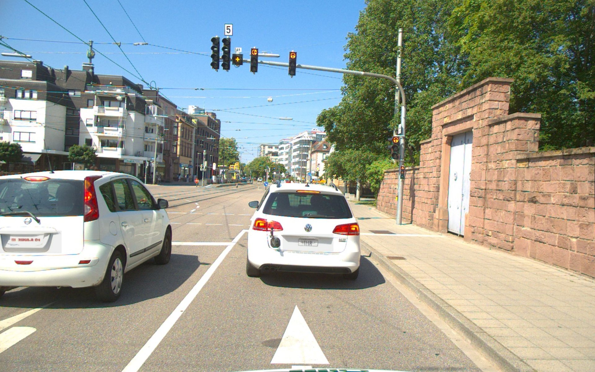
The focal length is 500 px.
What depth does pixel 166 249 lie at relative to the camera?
8614 mm

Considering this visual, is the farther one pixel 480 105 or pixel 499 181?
pixel 480 105

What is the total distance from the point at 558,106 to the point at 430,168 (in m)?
5.50

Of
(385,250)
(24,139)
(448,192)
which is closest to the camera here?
(385,250)

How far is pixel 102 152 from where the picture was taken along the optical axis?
237 ft

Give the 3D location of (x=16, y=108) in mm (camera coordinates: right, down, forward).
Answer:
(-38589, -9652, 67521)

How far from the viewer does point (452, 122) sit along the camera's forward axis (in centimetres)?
1491

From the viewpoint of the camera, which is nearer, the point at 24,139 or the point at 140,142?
the point at 24,139

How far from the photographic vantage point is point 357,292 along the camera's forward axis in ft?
23.0

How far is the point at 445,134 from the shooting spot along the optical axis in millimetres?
15691

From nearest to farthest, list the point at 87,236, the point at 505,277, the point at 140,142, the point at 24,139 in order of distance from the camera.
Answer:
1. the point at 87,236
2. the point at 505,277
3. the point at 24,139
4. the point at 140,142

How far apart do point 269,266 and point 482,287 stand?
9.75ft

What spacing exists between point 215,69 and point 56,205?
12.9 metres

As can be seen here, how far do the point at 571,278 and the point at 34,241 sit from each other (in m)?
7.53

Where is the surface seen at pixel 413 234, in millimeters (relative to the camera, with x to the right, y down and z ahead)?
(3235, 1423, 14541)

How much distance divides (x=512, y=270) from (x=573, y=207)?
1.53 m

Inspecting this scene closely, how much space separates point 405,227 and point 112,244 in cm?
1257

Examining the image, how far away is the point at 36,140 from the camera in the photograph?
67.6m

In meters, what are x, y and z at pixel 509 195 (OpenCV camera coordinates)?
(4.47, 0.26, 10.78)

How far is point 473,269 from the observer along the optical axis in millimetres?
8339

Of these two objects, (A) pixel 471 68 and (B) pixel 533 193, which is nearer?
(B) pixel 533 193

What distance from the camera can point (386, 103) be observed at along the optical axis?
30.0 metres

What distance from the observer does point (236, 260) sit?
30.6 ft
